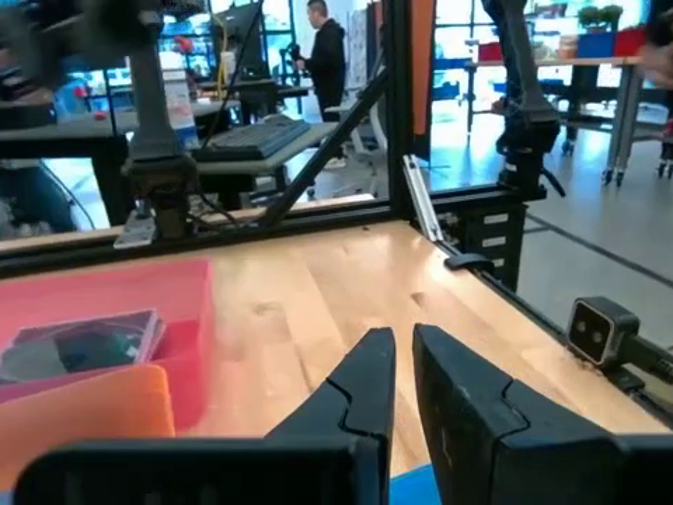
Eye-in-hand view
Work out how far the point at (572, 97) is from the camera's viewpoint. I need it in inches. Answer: 155.8in
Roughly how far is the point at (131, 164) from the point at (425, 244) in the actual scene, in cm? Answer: 42.3cm
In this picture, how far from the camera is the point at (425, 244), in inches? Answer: 25.4in
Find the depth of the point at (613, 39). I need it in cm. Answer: 337.7cm
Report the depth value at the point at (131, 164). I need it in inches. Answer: 25.0in
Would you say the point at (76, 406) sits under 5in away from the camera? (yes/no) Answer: no
